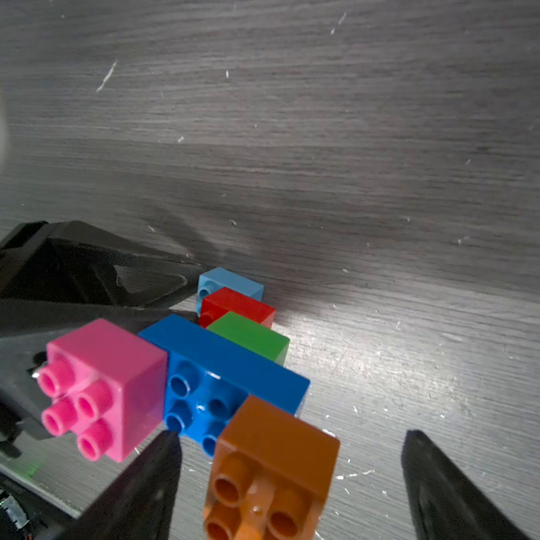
Could you work out the full three-part move from my fingertips to the pink brick near (102,377)?
=> 0.060 m left, 0.021 m up, 0.004 m forward
Find the distance between the orange brick near (273,464) and the camera.
=> about 0.079 m
How far to the left or right of where the gripper is pointing is the orange brick near (273,464)?
=> 0.008 m left
